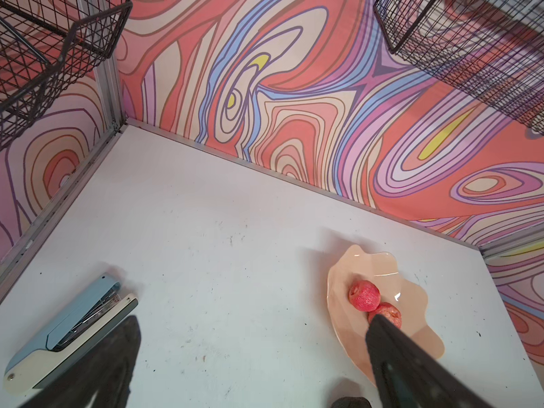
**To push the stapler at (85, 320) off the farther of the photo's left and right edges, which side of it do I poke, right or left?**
left

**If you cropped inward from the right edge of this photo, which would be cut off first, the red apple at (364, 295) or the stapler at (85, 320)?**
the red apple

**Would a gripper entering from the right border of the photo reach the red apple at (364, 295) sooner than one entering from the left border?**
yes

